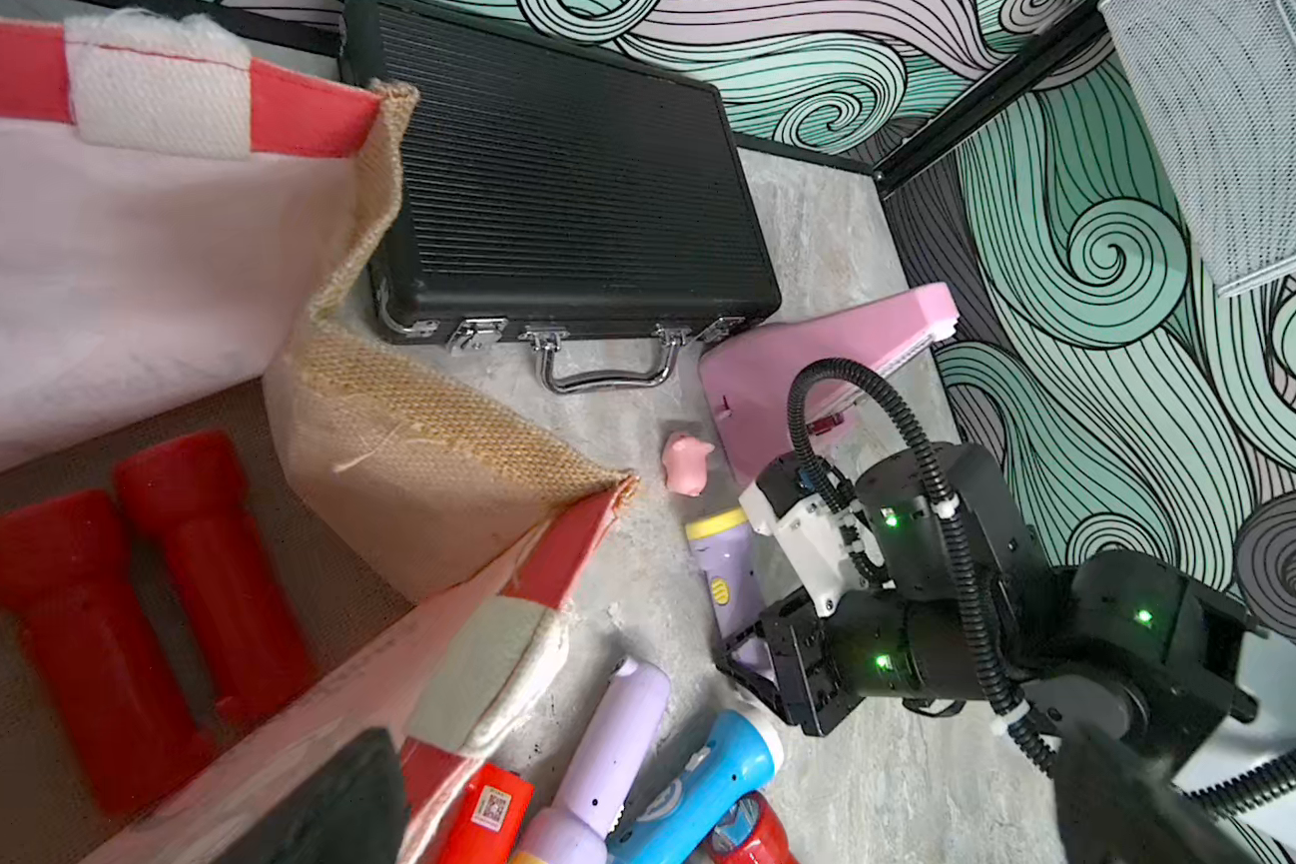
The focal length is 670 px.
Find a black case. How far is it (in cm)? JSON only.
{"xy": [575, 221], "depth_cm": 45.7}
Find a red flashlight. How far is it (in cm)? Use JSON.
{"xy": [749, 845], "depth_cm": 41.8}
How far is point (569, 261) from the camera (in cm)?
44.3
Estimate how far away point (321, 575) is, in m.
0.339
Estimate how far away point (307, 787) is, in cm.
7.7
